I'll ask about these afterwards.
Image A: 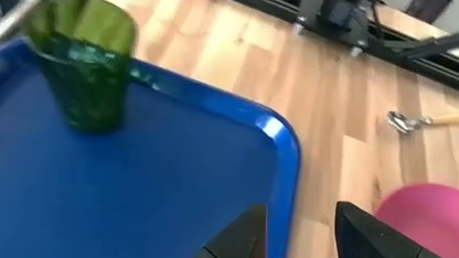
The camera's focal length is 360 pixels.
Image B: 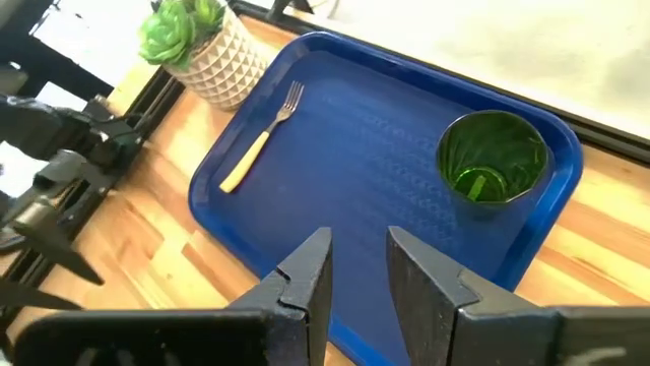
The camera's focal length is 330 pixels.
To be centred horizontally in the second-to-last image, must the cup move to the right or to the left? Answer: Right.
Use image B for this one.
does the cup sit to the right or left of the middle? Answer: Right.
